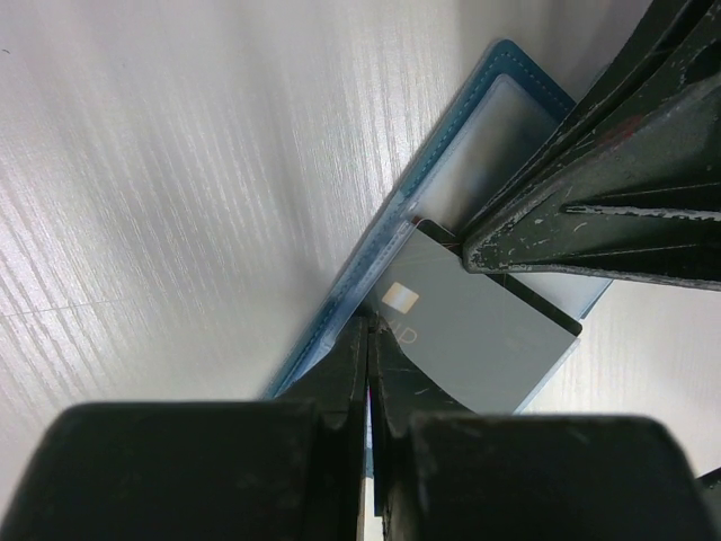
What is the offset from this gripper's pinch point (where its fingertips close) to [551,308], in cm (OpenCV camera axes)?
(7.0, -0.5, 1.9)

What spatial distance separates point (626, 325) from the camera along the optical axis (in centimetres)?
20.0

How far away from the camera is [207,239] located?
5.20 inches

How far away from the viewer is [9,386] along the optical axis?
130 millimetres

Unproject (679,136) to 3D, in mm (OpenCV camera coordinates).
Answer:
(76, -33, 106)

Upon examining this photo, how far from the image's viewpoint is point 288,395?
0.08 m

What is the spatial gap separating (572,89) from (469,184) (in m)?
0.05

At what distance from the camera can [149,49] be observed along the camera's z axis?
0.11m

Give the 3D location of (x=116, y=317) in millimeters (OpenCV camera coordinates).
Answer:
(-76, 14, 132)

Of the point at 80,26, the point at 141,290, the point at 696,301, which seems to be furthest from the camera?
the point at 696,301

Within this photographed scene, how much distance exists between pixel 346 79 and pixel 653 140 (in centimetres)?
8.3

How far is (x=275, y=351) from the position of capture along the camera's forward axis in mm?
152

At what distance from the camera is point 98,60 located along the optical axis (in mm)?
109

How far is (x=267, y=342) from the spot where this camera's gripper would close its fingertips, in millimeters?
35

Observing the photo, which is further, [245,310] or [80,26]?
[245,310]

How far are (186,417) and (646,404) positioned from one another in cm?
25.5

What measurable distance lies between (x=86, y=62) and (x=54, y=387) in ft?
0.31

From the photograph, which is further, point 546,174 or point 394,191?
point 394,191

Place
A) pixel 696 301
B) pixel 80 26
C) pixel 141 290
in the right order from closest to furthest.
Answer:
pixel 80 26
pixel 141 290
pixel 696 301

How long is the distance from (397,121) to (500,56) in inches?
1.52

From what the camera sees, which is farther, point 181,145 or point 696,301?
point 696,301

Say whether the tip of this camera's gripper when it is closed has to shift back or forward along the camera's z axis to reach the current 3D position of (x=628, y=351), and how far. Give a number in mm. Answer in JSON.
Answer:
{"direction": "forward", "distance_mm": 57}

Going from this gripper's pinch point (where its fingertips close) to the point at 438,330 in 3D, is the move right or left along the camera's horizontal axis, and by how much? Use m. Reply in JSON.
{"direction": "right", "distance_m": 0.025}

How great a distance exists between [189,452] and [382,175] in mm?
119

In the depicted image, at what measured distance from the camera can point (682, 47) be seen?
0.324ft

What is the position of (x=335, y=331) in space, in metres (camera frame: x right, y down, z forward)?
(-0.011, 0.021, 0.151)

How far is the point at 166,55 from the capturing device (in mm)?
113
